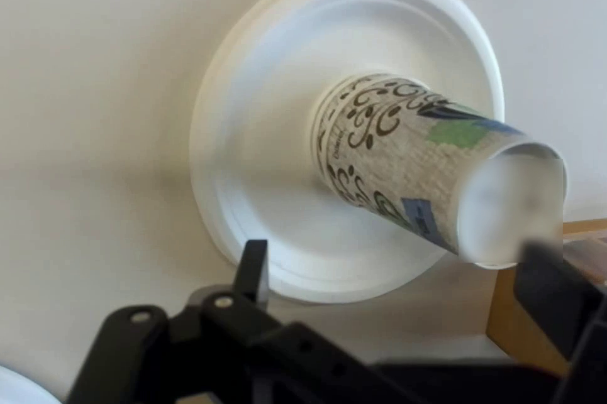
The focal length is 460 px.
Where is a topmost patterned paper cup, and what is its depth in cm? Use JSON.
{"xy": [425, 163], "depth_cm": 20.8}
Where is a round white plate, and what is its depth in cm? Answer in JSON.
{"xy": [330, 29], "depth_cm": 28.4}
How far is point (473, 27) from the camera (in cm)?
29.8
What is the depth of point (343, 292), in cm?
34.2
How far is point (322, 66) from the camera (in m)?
0.29
